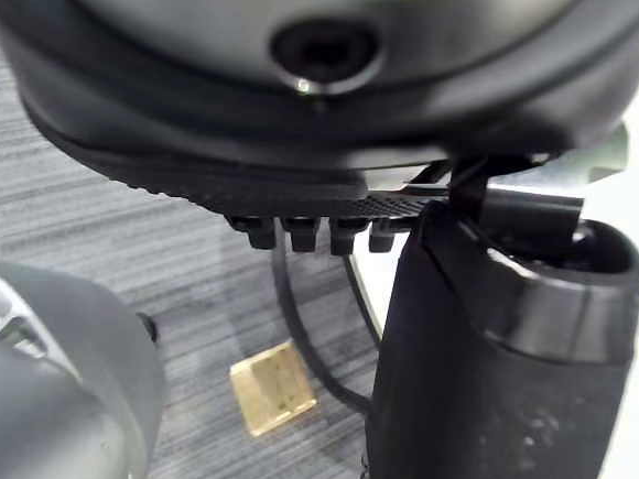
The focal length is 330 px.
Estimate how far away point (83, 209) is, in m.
0.548
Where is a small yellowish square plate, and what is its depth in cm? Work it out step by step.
Pixel: (271, 383)
Endpoints: (257, 355), (285, 421)
Span in pixels = sqrt((285 - 257)**2 + (421 - 355)**2) = 72 px
True span ~ 12.5 cm
Depth = focal length * true span / span in pixels = 330 * 12.5 / 72 = 57.3 cm
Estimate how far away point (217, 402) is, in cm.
55.6
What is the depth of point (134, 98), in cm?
4.4
